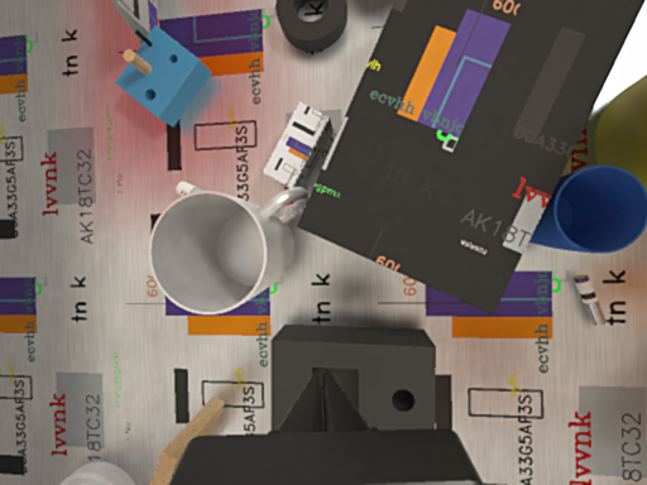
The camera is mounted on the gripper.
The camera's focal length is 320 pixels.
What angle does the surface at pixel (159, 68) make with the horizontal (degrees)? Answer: 0 degrees.
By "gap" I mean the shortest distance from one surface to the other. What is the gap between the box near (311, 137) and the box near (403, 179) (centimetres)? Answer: 2.1cm.
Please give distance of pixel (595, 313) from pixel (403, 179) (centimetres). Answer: 21.7cm.
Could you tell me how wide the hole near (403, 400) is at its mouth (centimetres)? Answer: 1.8cm.
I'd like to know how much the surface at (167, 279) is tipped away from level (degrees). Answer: 89 degrees.
